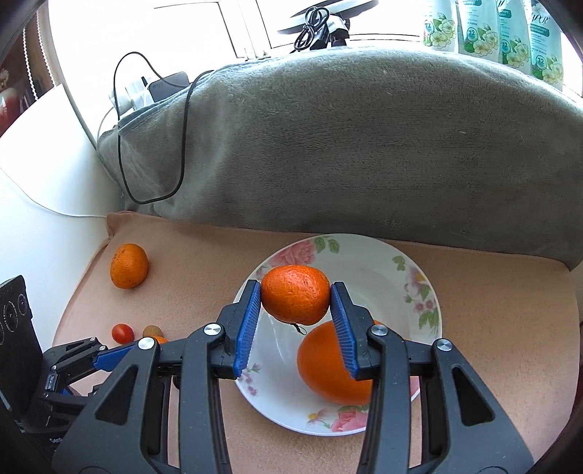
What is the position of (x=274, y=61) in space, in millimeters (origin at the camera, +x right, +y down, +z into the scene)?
(-14, -132, 139)

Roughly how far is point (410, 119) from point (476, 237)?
0.14 meters

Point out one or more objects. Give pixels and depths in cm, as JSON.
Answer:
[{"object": "plate", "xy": [364, 266], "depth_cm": 20.0}, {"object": "big orange", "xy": [324, 368], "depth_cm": 12.1}]

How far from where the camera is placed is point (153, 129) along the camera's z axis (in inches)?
7.99

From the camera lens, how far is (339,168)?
16.4 centimetres

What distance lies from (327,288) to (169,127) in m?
0.22

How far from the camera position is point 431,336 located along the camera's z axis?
0.433ft

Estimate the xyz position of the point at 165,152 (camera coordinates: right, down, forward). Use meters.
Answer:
(-0.151, -0.092, 0.224)

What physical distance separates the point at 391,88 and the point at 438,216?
11.8 cm

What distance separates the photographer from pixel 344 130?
0.14 meters

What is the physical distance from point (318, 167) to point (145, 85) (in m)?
0.32

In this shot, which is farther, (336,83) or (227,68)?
(227,68)

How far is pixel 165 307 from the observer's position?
246mm

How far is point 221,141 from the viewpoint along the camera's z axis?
183 millimetres

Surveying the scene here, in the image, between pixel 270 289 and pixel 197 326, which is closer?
pixel 270 289

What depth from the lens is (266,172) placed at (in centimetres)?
18.5

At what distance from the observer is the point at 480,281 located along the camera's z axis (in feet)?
0.52

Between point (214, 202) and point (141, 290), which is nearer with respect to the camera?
point (214, 202)
